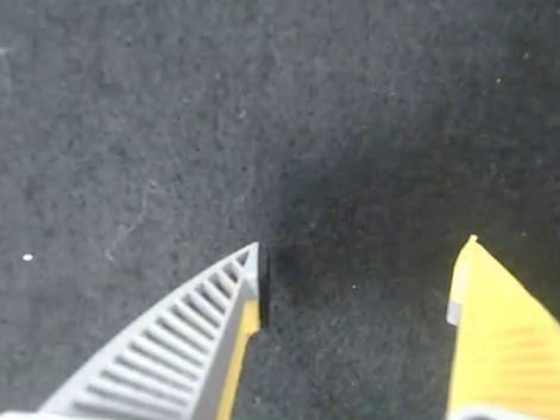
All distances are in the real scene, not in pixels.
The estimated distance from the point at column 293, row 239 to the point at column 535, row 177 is 5.7cm.
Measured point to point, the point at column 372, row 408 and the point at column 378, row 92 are 7.7cm apart.
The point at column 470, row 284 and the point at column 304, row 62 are 5.7cm apart.
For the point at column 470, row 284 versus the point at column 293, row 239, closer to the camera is the point at column 470, row 284.
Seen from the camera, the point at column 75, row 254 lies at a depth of 13.0cm.
